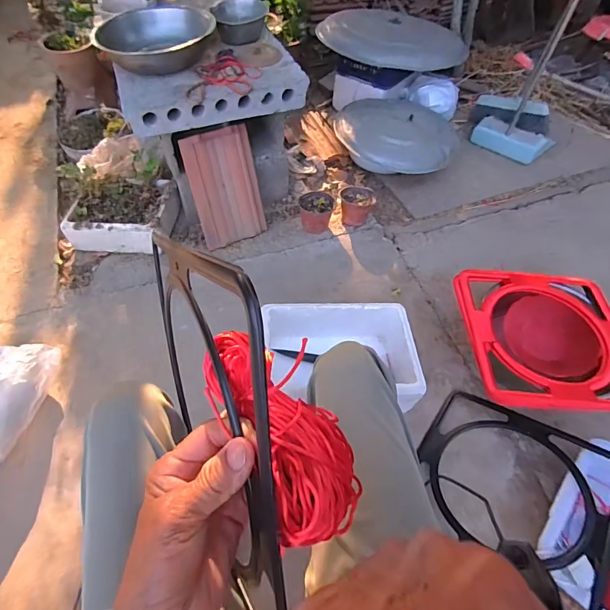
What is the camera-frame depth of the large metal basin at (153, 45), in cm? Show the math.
Edges: (90, 34), (212, 34)
Physical size across the line of sight ≈ 34.0 cm
Size in pixels = 212 − 90 = 122 px
Focal length ≈ 390 px
Distance = focal length × physical size ÷ size in pixels = 390 × 34.0 ÷ 122 = 108.7 cm
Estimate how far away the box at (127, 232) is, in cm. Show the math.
Edges: (60, 232), (180, 204)
Physical size across the line of sight ≈ 39.4 cm
Size in pixels = √((180 − 60)² + (232 − 204)²) = 123 px
Distance = focal length × physical size ÷ size in pixels = 390 × 39.4 ÷ 123 = 124.9 cm
